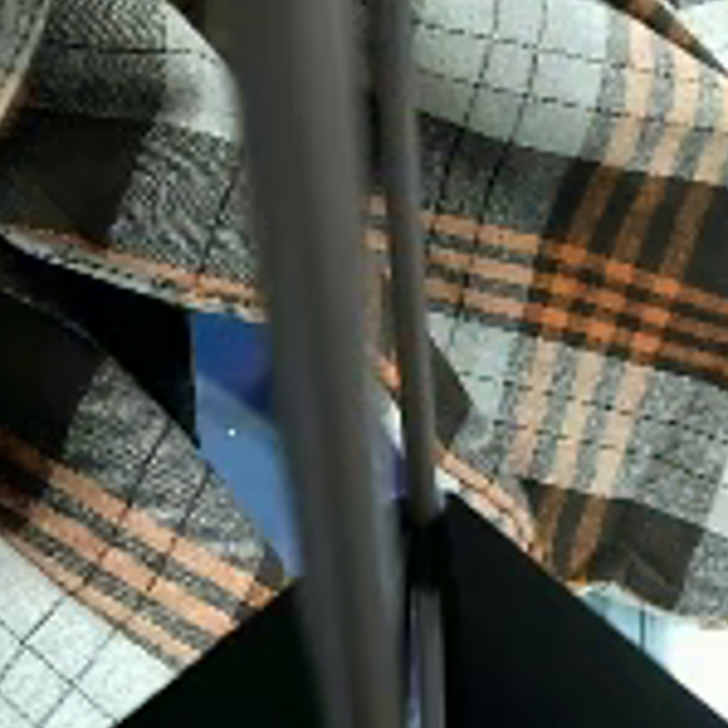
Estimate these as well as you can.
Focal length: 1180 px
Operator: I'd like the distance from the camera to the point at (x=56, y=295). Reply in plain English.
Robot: I'd estimate 28.6 cm.
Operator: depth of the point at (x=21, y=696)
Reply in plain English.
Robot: Maybe 24.9 cm.
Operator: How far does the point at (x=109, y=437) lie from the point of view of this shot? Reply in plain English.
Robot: That's 26.7 cm.
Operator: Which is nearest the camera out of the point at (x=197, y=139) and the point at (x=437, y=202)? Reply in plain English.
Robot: The point at (x=197, y=139).
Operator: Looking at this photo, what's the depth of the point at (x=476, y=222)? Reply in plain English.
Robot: Estimated at 33.3 cm.
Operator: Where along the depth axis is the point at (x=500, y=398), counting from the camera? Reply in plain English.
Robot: Estimated at 35.1 cm.
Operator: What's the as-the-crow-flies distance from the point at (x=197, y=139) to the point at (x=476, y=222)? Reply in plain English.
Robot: Roughly 10.3 cm.
